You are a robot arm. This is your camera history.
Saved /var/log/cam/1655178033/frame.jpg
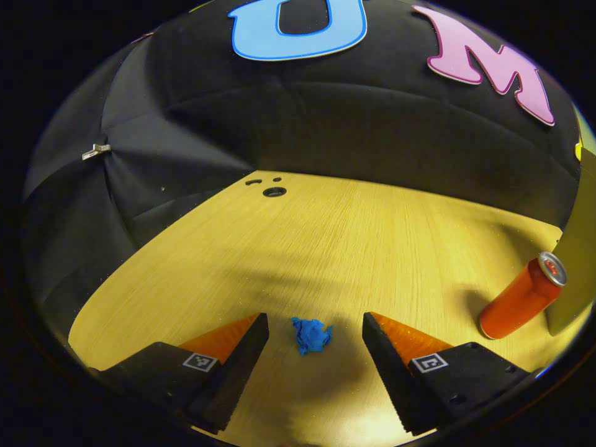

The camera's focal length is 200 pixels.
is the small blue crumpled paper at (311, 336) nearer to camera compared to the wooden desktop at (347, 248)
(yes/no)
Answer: Yes.
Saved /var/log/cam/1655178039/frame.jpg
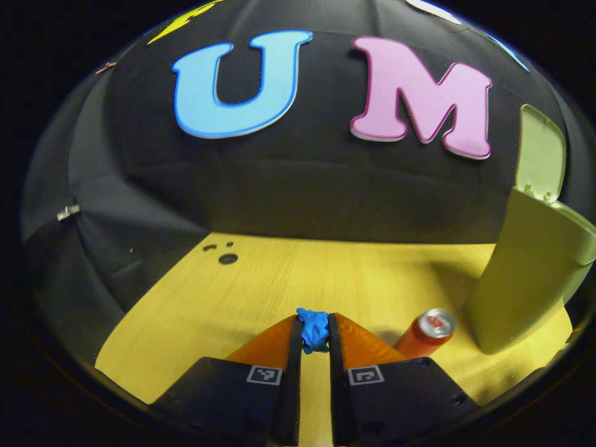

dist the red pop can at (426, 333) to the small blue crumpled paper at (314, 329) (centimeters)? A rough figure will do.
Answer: 16 cm.
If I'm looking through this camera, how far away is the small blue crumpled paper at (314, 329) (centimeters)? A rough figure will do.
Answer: 11 cm.
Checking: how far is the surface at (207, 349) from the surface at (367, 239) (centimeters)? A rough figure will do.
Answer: 48 cm.
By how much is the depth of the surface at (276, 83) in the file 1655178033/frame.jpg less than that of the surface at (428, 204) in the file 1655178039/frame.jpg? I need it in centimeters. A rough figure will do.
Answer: 8 cm.
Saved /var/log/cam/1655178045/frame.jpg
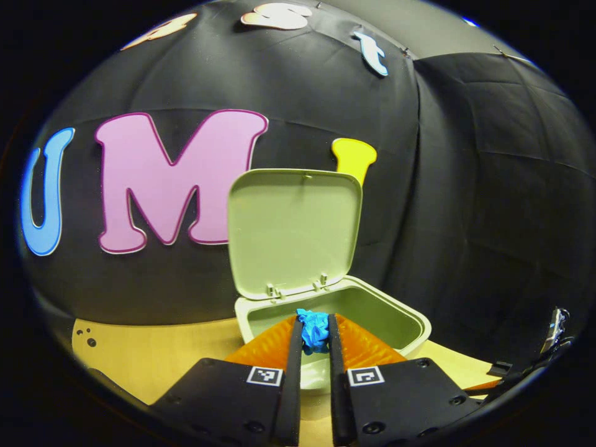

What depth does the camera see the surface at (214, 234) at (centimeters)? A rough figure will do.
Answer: 38 cm.
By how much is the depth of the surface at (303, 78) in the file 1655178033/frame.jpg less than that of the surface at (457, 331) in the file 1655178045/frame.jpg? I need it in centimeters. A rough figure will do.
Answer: 20 cm.
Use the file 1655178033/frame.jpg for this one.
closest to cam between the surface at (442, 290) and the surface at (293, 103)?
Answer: The surface at (442, 290).
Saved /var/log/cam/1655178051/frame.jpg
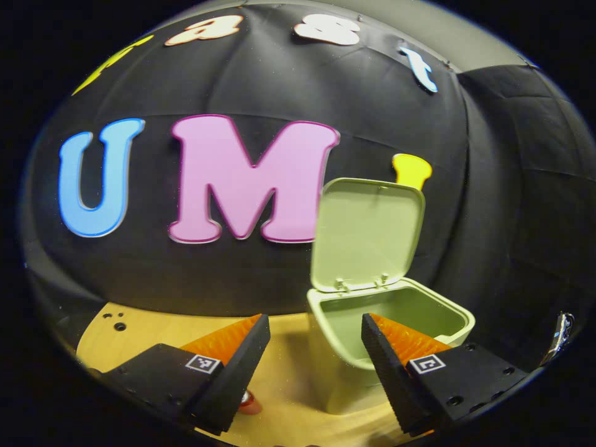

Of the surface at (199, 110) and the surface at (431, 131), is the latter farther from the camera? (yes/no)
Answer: Yes.
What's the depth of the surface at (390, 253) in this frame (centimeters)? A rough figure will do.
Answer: 31 cm.
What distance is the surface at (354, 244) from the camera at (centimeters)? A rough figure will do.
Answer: 30 cm.
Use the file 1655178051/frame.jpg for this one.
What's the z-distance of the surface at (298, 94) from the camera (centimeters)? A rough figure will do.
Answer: 36 cm.
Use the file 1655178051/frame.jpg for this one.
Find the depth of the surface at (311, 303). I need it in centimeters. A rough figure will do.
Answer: 27 cm.
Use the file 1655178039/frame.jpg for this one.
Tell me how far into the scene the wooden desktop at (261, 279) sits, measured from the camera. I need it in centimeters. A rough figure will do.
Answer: 43 cm.
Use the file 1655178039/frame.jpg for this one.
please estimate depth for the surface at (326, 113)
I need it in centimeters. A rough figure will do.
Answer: 34 cm.
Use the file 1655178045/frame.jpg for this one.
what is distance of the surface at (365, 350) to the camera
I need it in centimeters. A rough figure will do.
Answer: 8 cm.
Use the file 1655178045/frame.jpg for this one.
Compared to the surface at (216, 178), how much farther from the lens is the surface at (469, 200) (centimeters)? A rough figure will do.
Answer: 15 cm.
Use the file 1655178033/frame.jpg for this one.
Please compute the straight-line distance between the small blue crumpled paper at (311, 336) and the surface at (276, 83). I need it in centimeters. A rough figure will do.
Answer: 49 cm.
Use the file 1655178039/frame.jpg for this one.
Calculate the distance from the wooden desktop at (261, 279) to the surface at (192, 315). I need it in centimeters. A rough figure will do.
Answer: 18 cm.
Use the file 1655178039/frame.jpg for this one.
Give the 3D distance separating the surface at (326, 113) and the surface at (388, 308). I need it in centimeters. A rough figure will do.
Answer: 46 cm.
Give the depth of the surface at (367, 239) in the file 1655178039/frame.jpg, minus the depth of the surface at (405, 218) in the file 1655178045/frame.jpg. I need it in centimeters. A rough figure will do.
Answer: -20 cm.
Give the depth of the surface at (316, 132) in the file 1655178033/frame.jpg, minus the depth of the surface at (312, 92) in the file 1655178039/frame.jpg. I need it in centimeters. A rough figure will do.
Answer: 8 cm.
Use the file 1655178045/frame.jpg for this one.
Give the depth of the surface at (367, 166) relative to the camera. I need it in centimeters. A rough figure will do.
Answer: 53 cm.
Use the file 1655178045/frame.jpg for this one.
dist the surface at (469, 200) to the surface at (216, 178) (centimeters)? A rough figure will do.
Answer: 75 cm.
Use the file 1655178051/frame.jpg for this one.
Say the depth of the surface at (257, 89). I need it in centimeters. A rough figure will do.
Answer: 34 cm.
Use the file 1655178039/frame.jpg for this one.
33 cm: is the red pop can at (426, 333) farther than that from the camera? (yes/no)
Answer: No.
